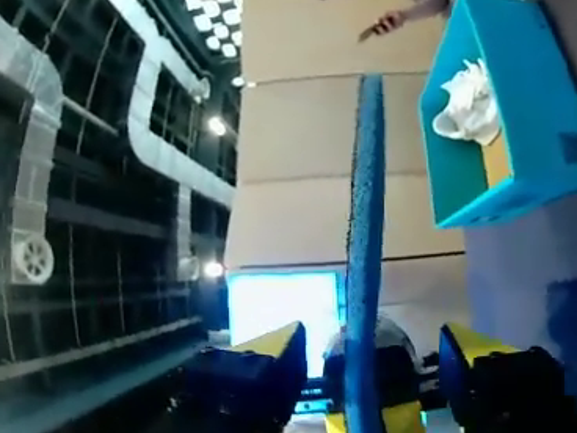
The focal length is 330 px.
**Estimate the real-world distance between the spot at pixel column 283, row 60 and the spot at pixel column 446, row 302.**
2.12 metres

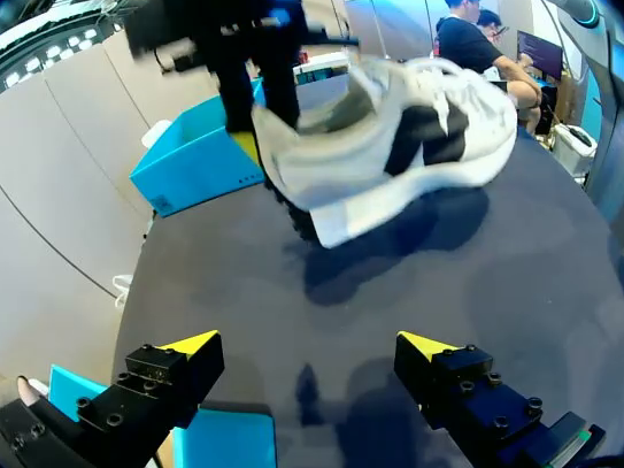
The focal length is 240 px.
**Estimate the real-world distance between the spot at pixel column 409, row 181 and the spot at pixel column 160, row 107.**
2.69 metres

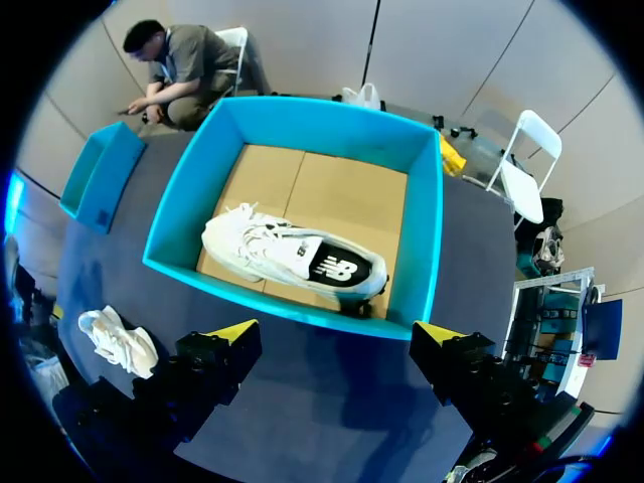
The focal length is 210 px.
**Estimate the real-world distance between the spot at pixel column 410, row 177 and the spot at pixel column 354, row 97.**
1.13 metres

